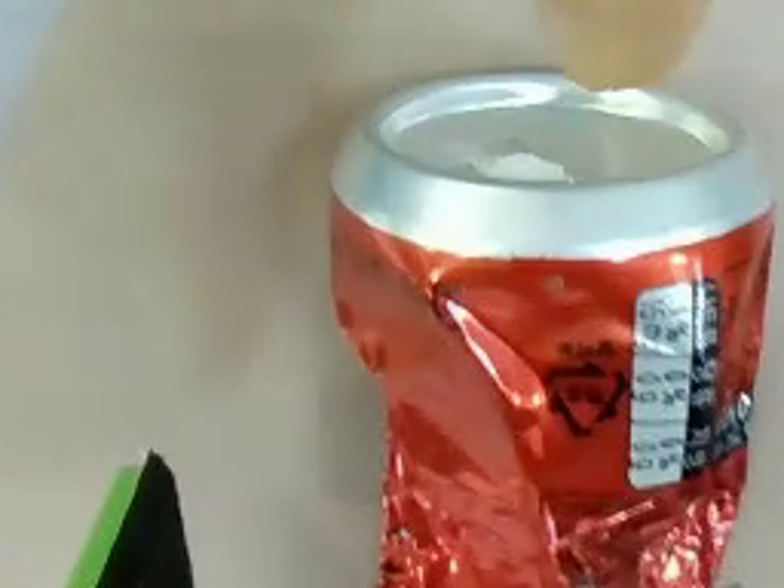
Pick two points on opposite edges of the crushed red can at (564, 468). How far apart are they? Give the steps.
Real size ≈ 4.5 cm
Opposite edges: (384, 468), (745, 468)
Size in the image = 745 - 384 = 361 px
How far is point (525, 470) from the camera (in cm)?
11.8
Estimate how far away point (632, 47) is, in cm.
15.2
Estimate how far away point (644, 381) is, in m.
0.11
